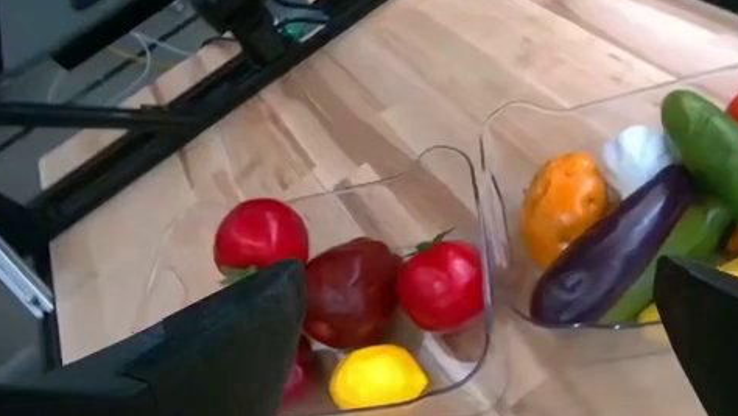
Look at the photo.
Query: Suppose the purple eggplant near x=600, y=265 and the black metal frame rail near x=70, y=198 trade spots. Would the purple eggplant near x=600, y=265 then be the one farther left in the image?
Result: yes
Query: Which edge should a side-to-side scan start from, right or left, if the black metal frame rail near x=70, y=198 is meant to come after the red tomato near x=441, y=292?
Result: right
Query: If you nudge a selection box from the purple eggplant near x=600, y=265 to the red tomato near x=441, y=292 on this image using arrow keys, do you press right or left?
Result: left
